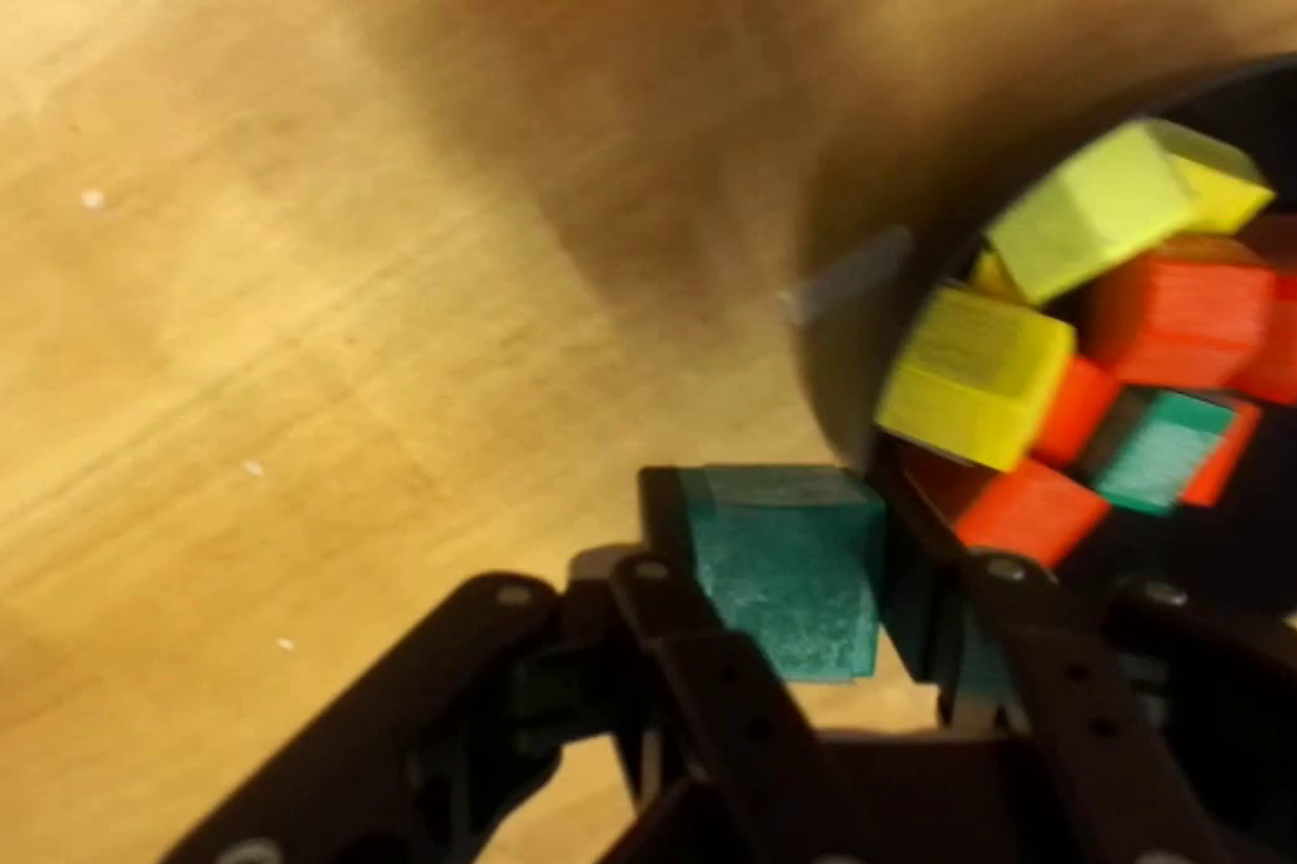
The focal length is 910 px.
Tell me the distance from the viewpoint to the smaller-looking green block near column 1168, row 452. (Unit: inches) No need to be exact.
10in
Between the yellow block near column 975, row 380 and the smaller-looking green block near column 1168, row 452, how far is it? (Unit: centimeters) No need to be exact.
7cm
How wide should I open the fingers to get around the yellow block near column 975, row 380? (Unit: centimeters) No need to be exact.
4cm
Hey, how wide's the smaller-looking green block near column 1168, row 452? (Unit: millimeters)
29mm
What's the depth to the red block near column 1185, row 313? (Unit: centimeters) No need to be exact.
22cm
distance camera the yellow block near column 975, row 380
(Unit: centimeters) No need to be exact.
22cm
